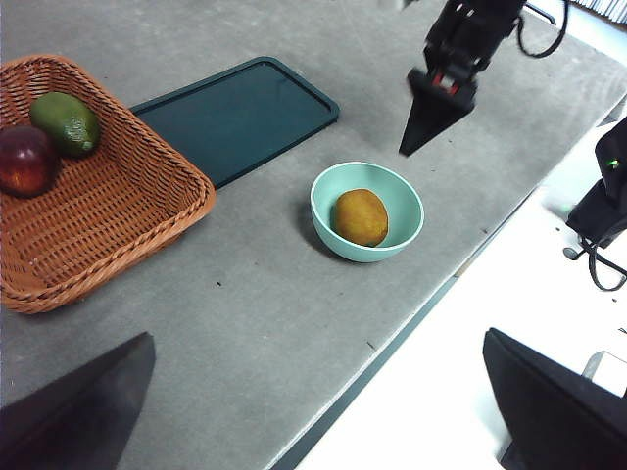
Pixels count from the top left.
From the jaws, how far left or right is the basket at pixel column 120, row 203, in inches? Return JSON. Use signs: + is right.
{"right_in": -8.1}
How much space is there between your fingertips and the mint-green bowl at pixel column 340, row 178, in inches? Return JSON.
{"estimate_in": 15.2}
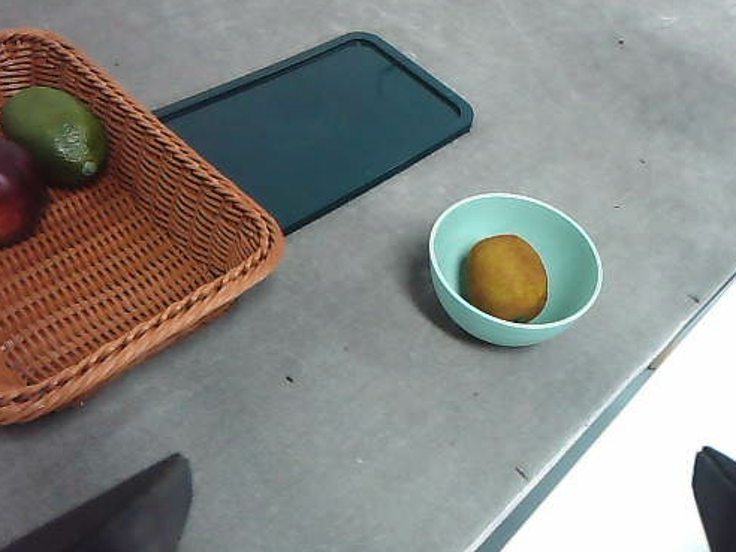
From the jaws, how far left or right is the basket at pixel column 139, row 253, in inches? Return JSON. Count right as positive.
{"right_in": -8.1}
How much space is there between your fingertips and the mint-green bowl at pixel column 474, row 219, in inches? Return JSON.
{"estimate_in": 15.2}
